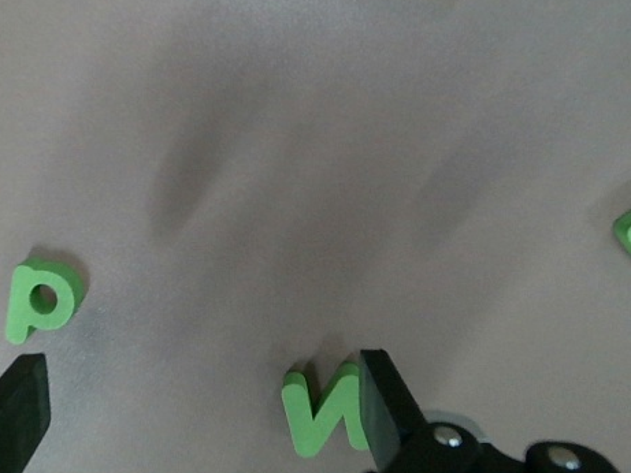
1. Which way sideways should the green P-shaped letter located at (32, 309) move so that it sits halfway across the photo horizontally?
right
2. which direction does the small green letter located at (311, 428) need to be dragged to reach the green P-shaped letter located at (32, 309), right or left?
left
3. Moving 5 centimeters along the pointing direction, do the gripper's fingertips undershoot the green P-shaped letter located at (32, 309)?
No
